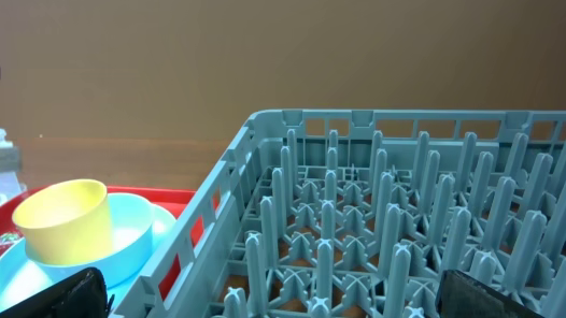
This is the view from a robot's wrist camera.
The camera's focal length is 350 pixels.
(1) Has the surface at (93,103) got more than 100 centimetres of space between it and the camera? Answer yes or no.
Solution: No.
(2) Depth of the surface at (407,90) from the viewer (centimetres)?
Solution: 56.3 centimetres.
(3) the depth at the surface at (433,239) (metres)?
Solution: 0.360 metres.
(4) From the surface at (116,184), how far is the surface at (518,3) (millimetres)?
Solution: 635 millimetres.
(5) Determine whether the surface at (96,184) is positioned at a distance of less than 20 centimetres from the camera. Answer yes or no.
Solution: No.
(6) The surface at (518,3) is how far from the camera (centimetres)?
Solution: 49.0 centimetres.
